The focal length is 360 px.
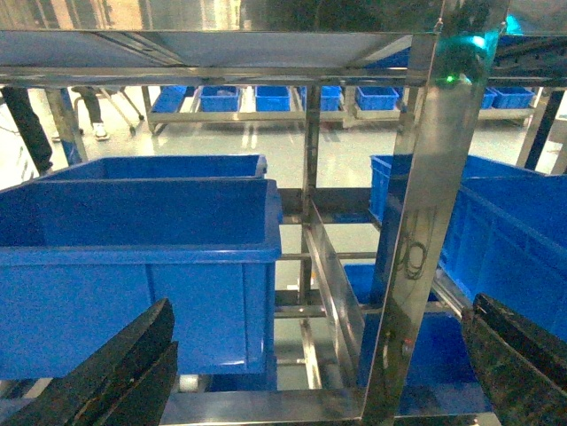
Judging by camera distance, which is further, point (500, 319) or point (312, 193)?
point (312, 193)

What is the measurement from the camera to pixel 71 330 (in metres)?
0.403

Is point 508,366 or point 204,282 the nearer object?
point 508,366

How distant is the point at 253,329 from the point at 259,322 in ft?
0.039

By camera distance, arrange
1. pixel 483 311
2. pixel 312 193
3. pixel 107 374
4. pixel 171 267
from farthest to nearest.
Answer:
pixel 312 193 → pixel 171 267 → pixel 483 311 → pixel 107 374

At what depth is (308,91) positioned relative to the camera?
2.997 ft

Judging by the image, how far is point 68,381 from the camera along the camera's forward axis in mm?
69

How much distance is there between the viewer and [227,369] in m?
0.428

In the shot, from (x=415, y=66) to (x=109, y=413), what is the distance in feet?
0.773

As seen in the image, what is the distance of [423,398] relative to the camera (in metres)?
0.421

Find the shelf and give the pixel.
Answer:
(425, 231)

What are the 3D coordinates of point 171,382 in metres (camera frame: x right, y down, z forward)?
(-0.033, 0.044, 0.098)

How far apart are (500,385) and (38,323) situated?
18.18 inches

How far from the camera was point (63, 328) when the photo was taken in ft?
1.318

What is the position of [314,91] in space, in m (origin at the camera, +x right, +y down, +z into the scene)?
(0.060, -0.334, 0.920)

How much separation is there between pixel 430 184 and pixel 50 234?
0.730m

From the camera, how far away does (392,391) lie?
363 mm

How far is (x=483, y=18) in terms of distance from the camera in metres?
0.196
